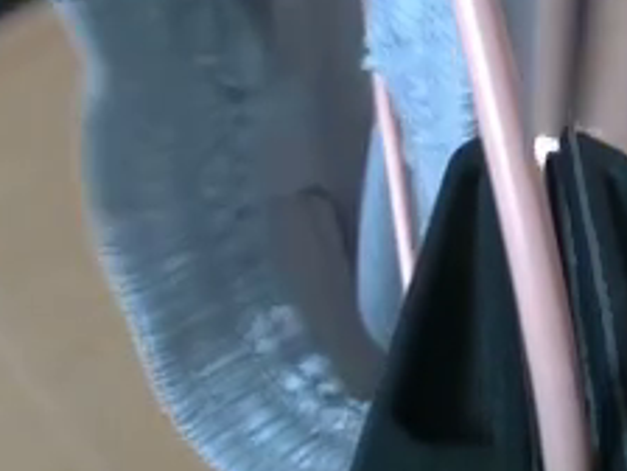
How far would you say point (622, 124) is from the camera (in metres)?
1.122

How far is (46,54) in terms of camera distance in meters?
1.679

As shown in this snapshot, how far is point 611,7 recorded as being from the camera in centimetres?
98.0

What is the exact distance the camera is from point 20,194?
1.521 m

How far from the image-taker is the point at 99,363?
52.03 inches
